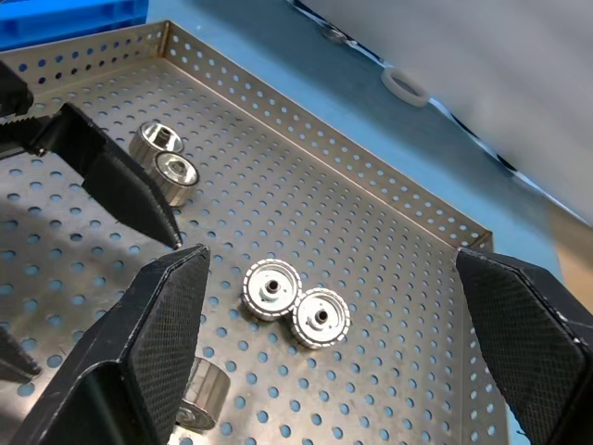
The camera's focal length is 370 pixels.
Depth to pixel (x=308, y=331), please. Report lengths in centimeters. It's 22.1 cm away.
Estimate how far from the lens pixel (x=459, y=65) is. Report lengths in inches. Roughly 23.2 in.
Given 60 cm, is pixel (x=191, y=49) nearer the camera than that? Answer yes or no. yes
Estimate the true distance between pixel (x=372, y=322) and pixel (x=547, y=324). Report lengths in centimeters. Somewhere around 21.3 cm.
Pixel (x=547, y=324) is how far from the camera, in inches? I'd say 2.6 in.
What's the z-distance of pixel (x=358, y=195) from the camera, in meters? 0.370 m from the camera.
